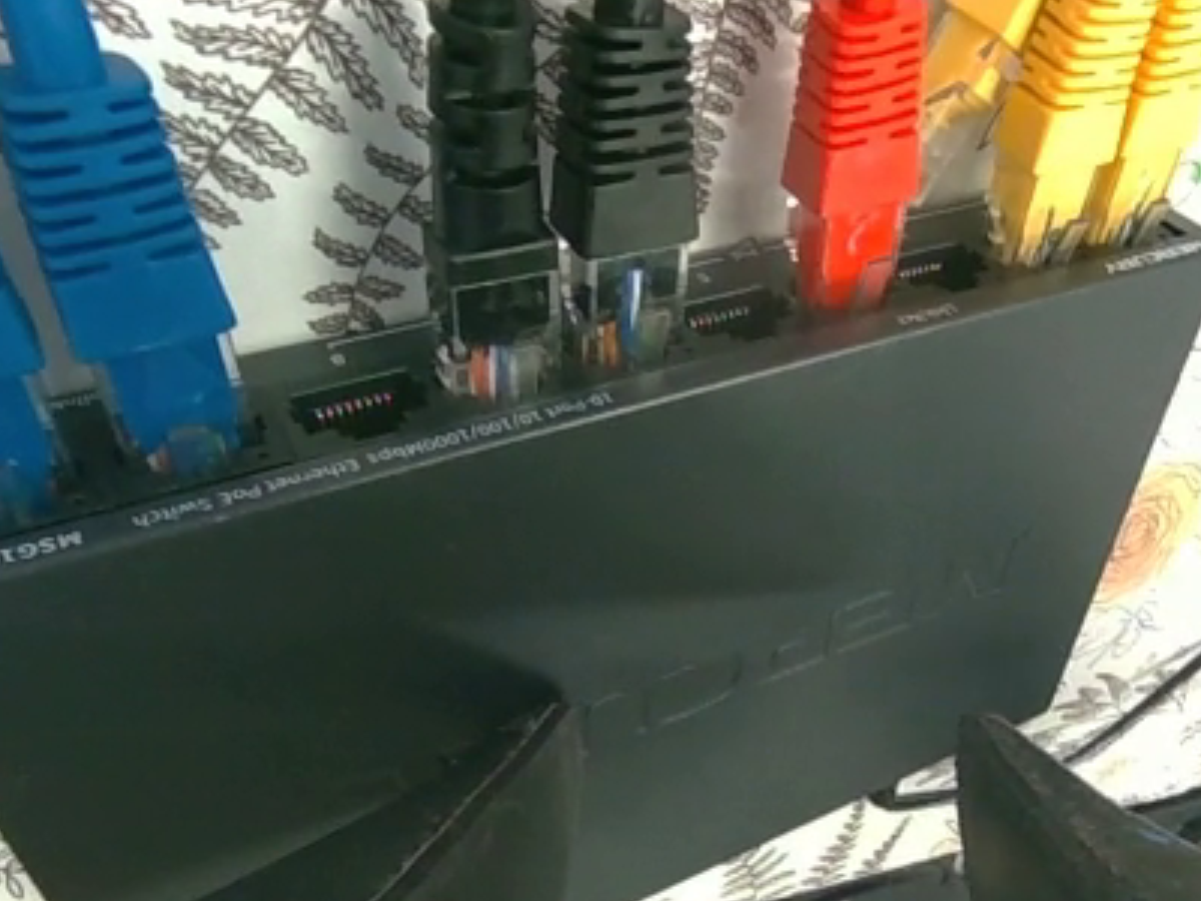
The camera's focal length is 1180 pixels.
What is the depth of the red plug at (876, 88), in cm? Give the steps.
True size ≈ 1.3 cm
Edges: (800, 85), (923, 91)
Apparent size = sqrt((923 - 800)^2 + (91 - 85)^2) = 123 px
Distance = focal length * true size / apparent size = 1180 * 1.3 / 123 = 12.5 cm
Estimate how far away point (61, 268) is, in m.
0.092
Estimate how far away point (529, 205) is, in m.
0.109
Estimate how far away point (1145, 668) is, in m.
0.307
